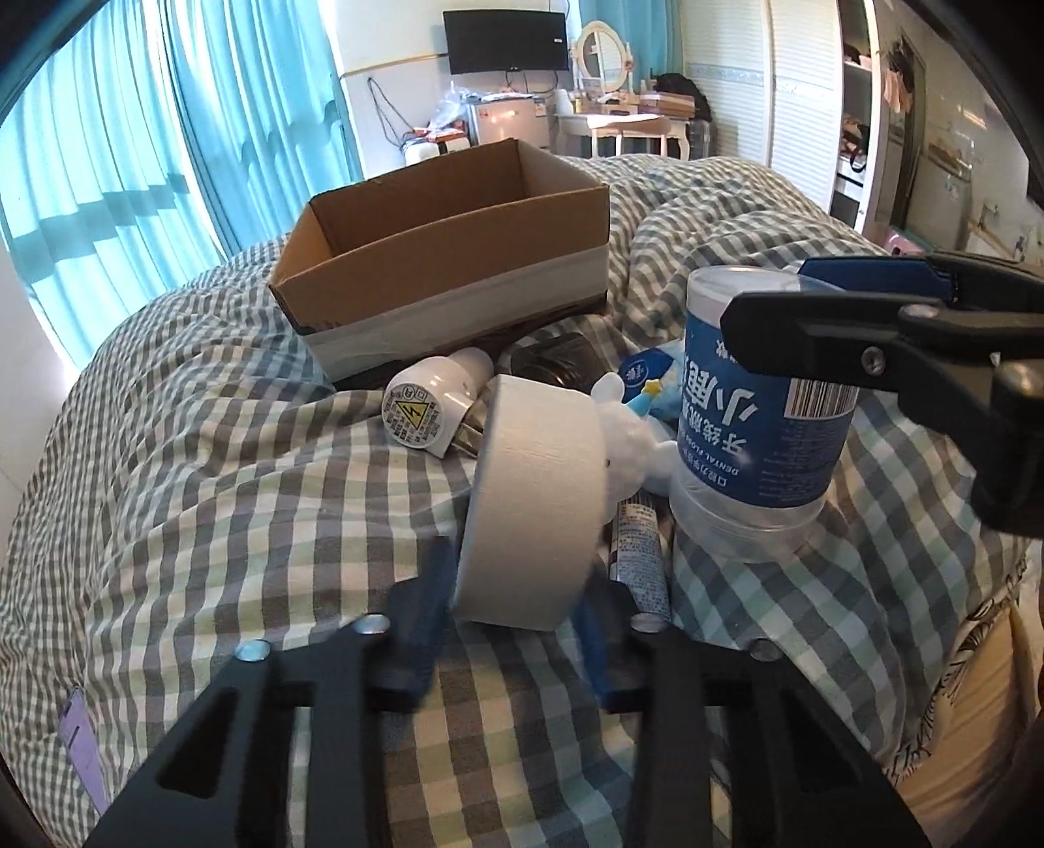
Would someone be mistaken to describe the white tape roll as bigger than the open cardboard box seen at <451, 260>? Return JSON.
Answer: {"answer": "yes"}
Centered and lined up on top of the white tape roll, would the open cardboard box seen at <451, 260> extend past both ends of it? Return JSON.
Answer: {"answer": "yes"}
